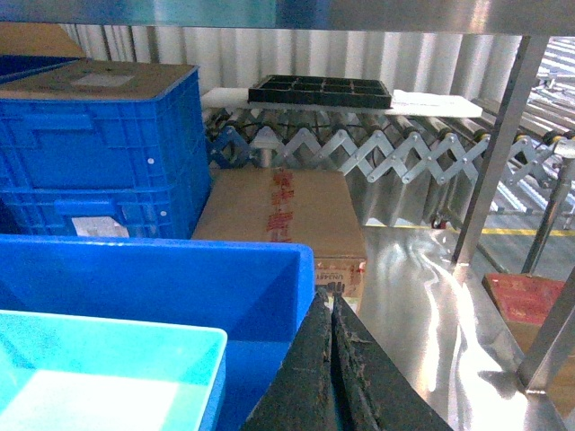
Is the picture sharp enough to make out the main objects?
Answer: Yes, the main objects are clear and well lit, with bright reflections on the shiny metal.
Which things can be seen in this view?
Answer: Blue bins, a brown cardboard box, a dark ridged item on a white surface, shiny metal sheeting, metal posts and a dark pointed gripper part are in view.
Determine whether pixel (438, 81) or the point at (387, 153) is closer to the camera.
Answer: the point at (387, 153)
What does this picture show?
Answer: It shows a work area with blue bins, one holding something pale and greenish, next to a cardboard box and shiny metal surfaces, with a dark pointed gripper part reaching in from below.
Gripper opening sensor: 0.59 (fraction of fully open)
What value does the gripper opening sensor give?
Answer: 0.59 of fully open
